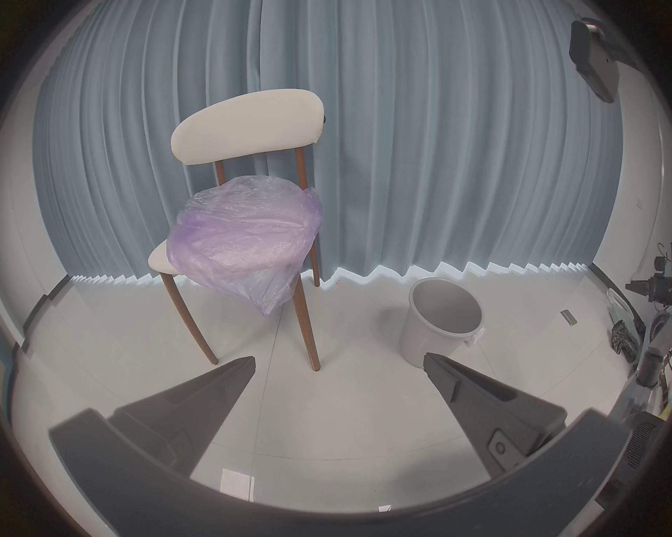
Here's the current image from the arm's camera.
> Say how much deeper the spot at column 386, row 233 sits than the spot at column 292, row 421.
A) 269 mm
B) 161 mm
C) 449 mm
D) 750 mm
C
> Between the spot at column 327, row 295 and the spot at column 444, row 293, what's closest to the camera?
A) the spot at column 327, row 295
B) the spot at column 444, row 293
B
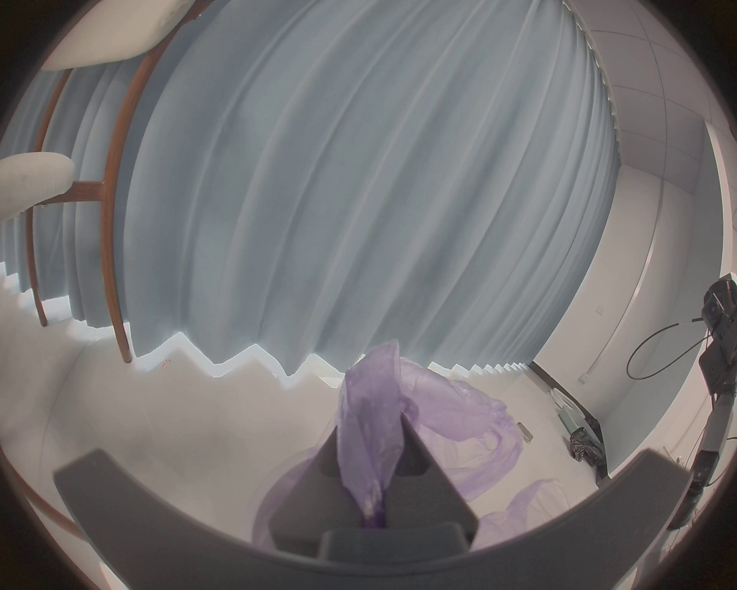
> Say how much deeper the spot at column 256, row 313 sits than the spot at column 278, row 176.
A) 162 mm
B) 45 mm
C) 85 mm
A
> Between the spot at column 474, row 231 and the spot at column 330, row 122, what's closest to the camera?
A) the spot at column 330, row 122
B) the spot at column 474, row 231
A
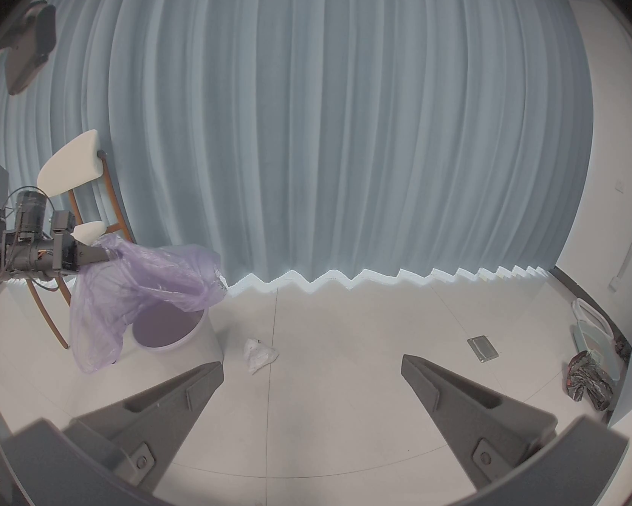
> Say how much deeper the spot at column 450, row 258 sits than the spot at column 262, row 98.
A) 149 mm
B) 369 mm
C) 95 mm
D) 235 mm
B
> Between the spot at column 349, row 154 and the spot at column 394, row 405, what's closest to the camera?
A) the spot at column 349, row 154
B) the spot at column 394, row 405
B
